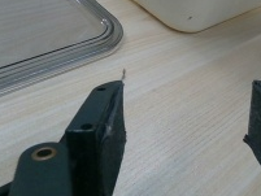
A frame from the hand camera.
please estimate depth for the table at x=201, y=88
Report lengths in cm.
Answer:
19.6 centimeters
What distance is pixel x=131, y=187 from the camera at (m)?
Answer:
0.141 meters
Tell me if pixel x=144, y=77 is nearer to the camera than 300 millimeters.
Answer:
Yes
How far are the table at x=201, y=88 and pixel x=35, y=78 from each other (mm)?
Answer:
110 millimeters
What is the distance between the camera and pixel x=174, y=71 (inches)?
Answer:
8.0 inches
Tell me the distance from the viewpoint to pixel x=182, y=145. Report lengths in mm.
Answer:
161 millimeters
